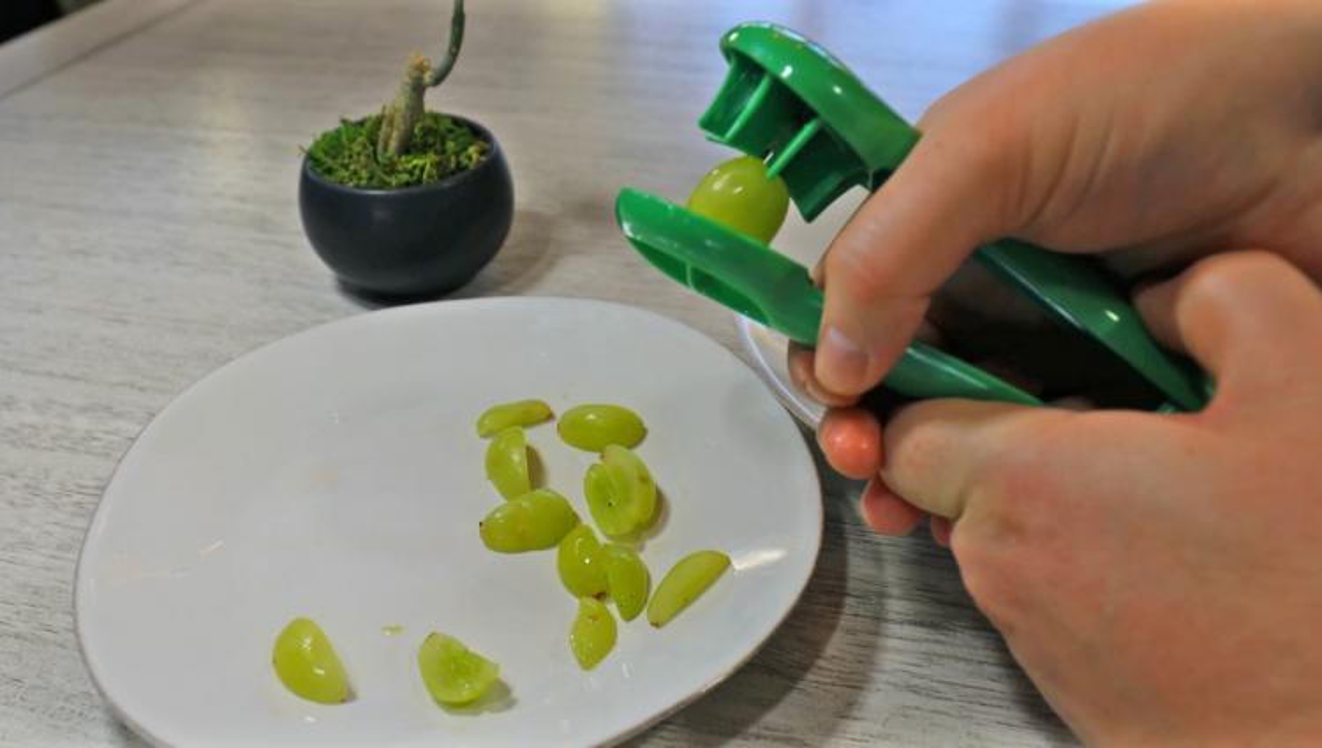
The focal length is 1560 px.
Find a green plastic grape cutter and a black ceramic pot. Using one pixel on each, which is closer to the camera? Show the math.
Green plastic grape cutter: pixel (827, 166), depth ≈ 39.8 cm
Black ceramic pot: pixel (411, 228), depth ≈ 53.3 cm
Comparison: 39.8 < 53.3
Answer: green plastic grape cutter
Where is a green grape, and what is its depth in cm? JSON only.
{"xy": [742, 198], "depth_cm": 39.1}
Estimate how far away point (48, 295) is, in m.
0.578
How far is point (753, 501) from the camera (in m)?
0.443
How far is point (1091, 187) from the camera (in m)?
0.383
